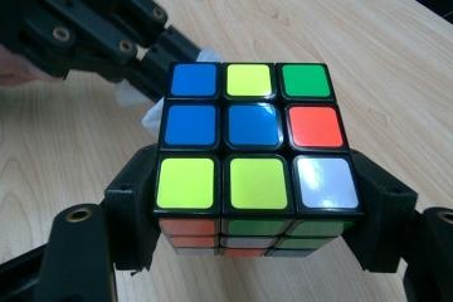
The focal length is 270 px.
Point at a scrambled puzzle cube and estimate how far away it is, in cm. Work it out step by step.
Pixel: (257, 193)
Edge pixels: (159, 159), (350, 159)
Size in pixels = 350 − 159 = 191 px
Physical size ≈ 4.8 cm
Depth = focal length × physical size / size in pixels = 270 × 4.8 / 191 = 6.8 cm
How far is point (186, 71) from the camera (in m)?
0.09
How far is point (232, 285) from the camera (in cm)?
15.1
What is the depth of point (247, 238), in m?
0.08
